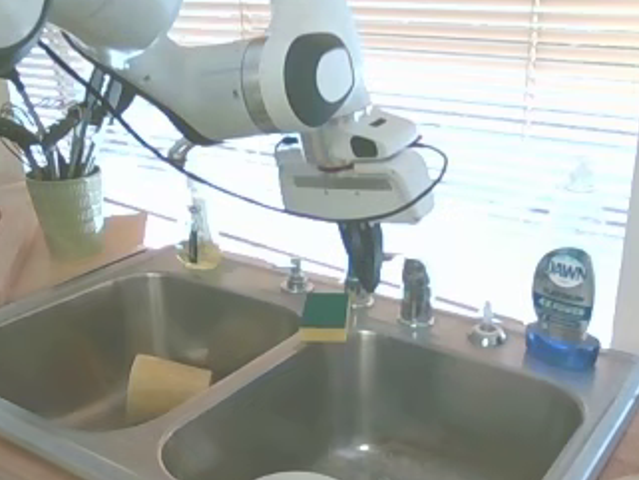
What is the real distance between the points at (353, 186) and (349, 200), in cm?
1.8
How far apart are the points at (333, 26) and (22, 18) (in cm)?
42.4
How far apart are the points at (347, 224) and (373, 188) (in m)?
0.072
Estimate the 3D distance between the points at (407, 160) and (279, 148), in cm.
18.3
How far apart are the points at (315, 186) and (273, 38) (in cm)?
21.0
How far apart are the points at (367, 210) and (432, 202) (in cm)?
7.3
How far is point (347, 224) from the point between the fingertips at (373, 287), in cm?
8.8
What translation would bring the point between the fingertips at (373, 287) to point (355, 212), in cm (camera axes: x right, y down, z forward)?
-2.4, -8.2, -6.8
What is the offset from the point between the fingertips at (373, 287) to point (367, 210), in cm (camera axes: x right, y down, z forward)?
-1.1, -8.2, -8.1
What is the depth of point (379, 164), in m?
0.803
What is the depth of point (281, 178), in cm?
92.0
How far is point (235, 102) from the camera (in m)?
0.730
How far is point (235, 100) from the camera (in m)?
0.728
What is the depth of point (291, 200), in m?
0.929
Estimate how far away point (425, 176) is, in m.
0.819
